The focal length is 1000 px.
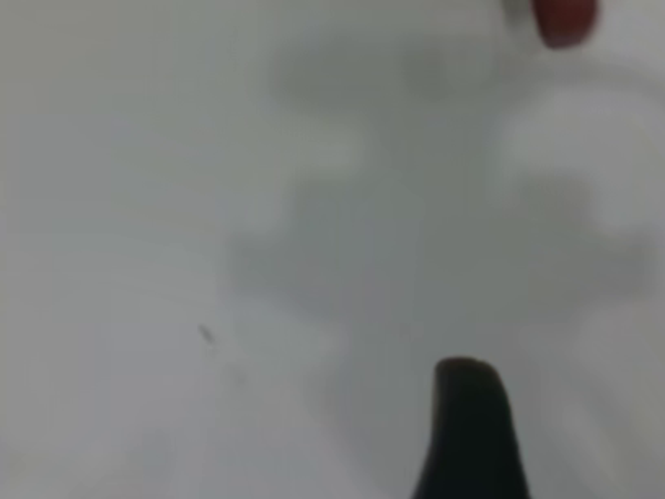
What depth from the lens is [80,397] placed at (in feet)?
1.45

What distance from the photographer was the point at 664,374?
39.7 cm

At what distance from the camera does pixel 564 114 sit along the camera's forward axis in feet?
1.26

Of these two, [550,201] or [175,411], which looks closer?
[550,201]

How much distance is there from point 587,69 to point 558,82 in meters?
0.01

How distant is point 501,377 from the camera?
0.41 m

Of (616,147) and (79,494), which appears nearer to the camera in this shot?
(616,147)

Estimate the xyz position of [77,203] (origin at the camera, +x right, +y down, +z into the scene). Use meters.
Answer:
(-0.108, -0.020, 0.425)

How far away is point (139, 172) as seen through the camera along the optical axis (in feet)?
1.37

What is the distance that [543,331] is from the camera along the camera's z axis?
15.81 inches

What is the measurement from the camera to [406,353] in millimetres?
413

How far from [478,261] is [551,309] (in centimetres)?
3.4

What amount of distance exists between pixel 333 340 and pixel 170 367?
7.3cm

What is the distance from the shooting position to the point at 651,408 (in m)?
0.40

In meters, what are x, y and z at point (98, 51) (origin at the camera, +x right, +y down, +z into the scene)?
(-0.097, -0.082, 0.411)

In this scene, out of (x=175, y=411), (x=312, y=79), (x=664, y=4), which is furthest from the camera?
(x=175, y=411)

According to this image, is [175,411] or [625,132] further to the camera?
[175,411]

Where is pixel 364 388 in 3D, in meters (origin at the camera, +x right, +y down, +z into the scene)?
(0.013, 0.058, 0.419)

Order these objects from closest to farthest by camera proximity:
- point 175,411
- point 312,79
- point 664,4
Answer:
1. point 664,4
2. point 312,79
3. point 175,411

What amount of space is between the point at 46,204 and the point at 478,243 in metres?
0.18

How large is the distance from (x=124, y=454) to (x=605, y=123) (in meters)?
0.25

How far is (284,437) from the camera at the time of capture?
429 mm
